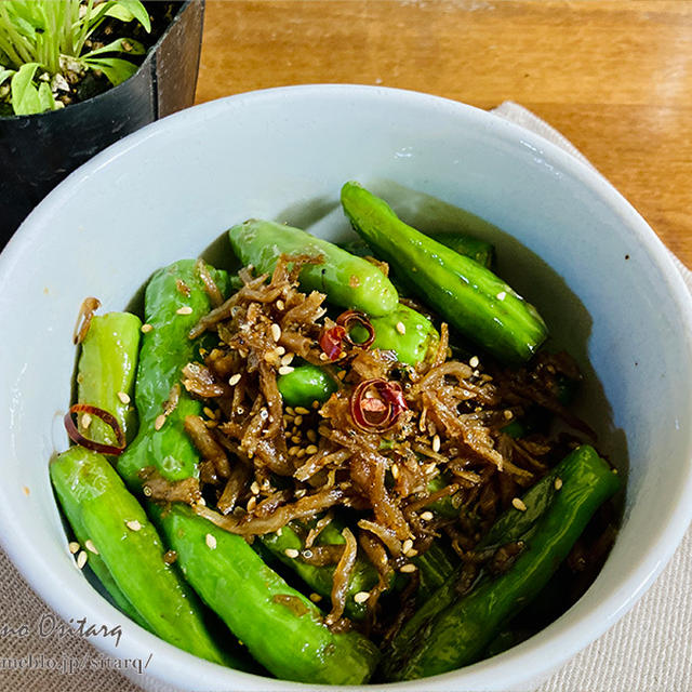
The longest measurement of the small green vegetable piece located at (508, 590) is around 6.3 centimetres.
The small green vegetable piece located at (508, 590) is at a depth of 26.6 centimetres.
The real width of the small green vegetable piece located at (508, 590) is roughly 1.7 centimetres.
